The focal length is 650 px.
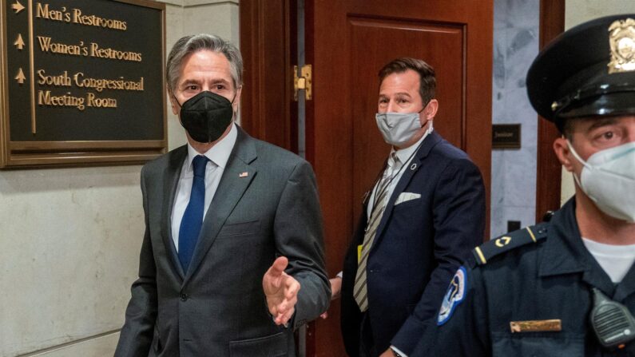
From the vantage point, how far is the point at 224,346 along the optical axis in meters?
1.70

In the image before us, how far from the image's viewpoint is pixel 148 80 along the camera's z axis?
238 centimetres

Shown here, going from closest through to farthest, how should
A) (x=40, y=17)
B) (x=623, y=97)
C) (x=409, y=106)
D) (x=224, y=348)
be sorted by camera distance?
(x=623, y=97) → (x=224, y=348) → (x=40, y=17) → (x=409, y=106)

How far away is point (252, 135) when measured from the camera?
2670 mm

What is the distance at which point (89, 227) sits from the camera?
2230 millimetres

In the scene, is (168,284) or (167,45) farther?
(167,45)

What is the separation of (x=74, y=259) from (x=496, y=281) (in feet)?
4.92

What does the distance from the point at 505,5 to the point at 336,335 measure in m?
2.97

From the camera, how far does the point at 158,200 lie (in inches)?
72.5

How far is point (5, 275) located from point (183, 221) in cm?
66

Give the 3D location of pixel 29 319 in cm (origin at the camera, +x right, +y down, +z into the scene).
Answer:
(-91, 44, 205)

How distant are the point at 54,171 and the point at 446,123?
1.59 metres

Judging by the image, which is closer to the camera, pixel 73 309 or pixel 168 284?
pixel 168 284

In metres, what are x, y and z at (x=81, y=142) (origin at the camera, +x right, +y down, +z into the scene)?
(-0.78, -0.12, 2.15)

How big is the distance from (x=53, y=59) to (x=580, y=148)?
1.62m

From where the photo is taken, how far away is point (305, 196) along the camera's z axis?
1.77 m

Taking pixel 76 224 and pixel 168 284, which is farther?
pixel 76 224

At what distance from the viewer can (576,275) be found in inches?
45.9

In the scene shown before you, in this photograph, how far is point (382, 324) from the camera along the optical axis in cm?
225

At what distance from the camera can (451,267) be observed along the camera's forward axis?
2107mm

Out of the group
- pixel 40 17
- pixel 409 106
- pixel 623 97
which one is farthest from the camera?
pixel 409 106

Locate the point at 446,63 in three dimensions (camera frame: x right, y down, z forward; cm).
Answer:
(56, -50, 285)

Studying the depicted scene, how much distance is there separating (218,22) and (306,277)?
1.27 metres
